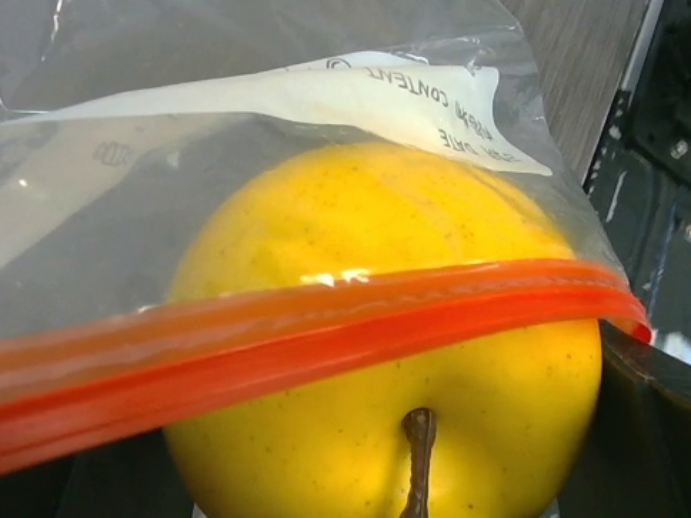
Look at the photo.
Query: Can you tell if the spot at column 677, row 468 is closer to the camera than the spot at column 207, row 4? Return a boolean.
Result: true
Query: From this vantage point, how far off is the spot at column 329, row 424?
Result: 8.0 centimeters
Query: Checking: how far is the spot at column 541, row 374 from my camera right now?
Result: 8.5 centimeters
